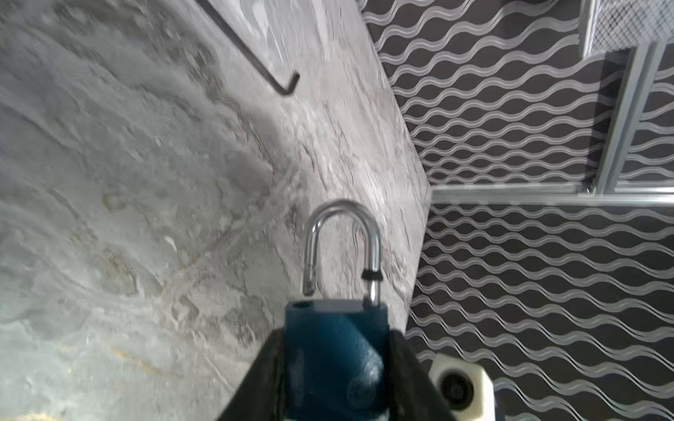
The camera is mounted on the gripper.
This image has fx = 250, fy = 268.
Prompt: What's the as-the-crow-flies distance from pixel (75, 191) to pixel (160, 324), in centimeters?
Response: Roughly 11.5 centimetres

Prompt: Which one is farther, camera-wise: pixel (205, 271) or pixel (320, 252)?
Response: Pixel (320, 252)

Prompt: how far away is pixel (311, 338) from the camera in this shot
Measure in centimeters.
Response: Roughly 8.6 centimetres

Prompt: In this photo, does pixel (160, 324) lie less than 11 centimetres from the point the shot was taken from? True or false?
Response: False

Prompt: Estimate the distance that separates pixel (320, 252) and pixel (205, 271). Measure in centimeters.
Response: Roughly 16.6 centimetres

